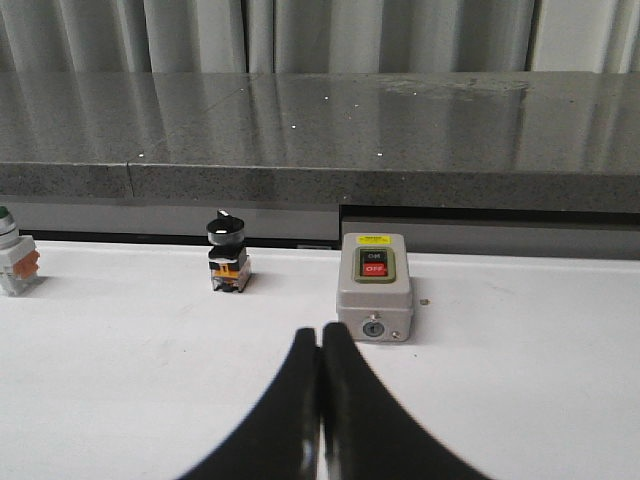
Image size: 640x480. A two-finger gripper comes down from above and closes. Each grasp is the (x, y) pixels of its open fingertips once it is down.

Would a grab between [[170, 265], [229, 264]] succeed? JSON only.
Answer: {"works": false, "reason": "misses"}

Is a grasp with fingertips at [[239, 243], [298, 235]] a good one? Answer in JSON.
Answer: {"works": false, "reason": "finger_hits_object"}

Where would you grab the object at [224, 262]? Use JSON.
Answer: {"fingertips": [[196, 249], [257, 242]]}

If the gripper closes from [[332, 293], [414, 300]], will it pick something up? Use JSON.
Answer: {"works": true}

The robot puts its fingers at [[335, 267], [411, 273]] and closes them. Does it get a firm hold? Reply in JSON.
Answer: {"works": true}

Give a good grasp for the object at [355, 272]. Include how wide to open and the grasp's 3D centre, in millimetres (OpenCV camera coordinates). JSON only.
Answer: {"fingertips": [[327, 285], [418, 289]], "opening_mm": 78, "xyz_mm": [48, 52, 427]}

